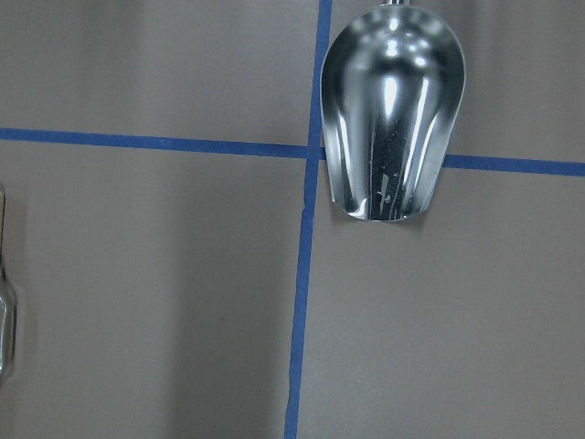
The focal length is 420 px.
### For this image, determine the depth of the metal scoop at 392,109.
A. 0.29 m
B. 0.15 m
A.

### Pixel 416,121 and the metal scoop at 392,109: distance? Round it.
0.02 m

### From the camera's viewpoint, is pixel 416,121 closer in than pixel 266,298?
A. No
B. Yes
B.

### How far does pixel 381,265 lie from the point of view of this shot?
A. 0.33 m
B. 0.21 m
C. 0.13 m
A.

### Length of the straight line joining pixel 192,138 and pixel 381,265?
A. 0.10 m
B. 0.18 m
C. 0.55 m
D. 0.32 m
B.

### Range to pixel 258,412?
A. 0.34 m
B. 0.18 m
A.

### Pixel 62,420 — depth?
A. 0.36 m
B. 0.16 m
A.

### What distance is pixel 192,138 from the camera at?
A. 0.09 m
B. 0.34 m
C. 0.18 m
B.

